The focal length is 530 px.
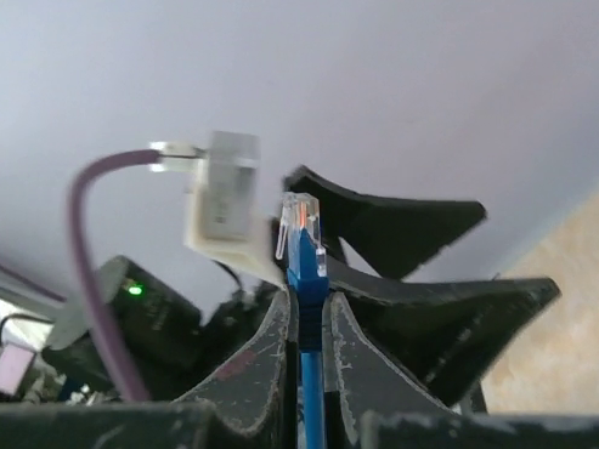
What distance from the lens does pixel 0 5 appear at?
496 mm

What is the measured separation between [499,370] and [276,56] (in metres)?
0.39

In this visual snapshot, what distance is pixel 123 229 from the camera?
0.65 meters

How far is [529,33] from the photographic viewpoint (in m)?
0.49

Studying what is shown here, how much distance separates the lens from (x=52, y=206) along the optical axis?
0.64 meters

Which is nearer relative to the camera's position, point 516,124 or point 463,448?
point 463,448

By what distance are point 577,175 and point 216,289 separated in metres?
0.47

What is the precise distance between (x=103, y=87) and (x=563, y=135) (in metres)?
0.49

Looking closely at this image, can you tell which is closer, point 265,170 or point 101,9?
point 101,9

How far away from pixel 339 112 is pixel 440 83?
10.7cm

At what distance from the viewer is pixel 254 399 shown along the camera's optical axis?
76 mm

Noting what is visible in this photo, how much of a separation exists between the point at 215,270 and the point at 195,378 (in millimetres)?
409

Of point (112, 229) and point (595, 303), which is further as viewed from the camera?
point (112, 229)

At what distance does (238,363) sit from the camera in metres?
0.09

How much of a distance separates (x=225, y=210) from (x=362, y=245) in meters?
0.12

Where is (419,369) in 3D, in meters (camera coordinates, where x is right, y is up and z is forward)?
(0.056, -0.067, 0.240)

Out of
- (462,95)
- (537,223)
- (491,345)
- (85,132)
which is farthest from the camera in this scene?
(537,223)

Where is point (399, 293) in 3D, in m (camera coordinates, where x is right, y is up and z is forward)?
(0.043, -0.030, 0.225)

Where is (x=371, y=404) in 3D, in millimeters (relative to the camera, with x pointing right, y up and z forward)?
(10, -25, 73)

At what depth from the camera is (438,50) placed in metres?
0.50

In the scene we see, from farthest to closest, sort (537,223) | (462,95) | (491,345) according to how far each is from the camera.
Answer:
(537,223), (462,95), (491,345)

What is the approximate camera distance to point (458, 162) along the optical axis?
1.902ft

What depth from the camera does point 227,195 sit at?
9.19 inches
